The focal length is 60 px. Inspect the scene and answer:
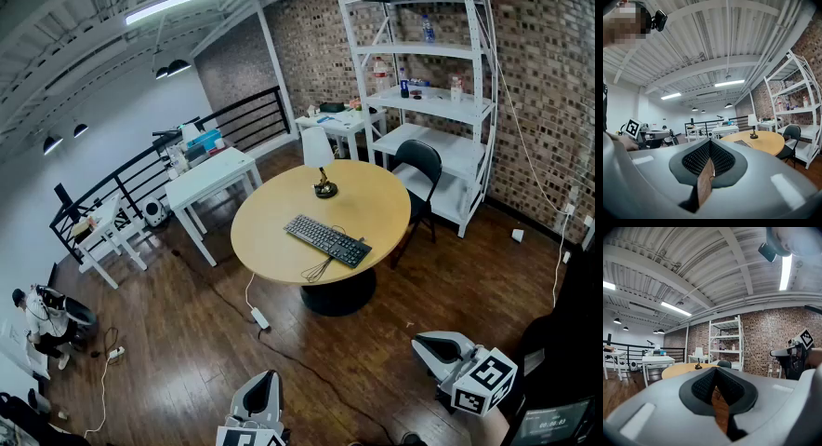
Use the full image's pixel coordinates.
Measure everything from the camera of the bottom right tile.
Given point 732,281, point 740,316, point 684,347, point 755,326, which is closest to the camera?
point 732,281

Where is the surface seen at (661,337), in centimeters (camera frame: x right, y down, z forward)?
(-482.9, 8.2, 519.7)

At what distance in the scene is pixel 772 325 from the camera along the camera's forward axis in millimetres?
1534

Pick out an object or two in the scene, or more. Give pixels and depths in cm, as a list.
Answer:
- table [679, 369]: 94.8 cm

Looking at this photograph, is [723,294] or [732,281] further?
[723,294]

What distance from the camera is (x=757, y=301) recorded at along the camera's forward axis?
164.2 centimetres

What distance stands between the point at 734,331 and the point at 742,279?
1.689 m

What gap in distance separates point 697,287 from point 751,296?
1.651 m

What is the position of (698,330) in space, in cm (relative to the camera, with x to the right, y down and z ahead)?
(-73.9, -30.6, 337.0)

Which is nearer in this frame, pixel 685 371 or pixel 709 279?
pixel 685 371

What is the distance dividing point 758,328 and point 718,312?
1781 millimetres

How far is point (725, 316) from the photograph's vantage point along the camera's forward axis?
2547 mm

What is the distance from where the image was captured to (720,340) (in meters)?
2.559

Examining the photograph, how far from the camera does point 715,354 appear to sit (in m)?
2.600

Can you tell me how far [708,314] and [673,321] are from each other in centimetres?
288.3

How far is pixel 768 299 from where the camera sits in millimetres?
1430

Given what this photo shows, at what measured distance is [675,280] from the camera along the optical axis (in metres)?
1.204

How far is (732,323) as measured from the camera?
1.919 meters
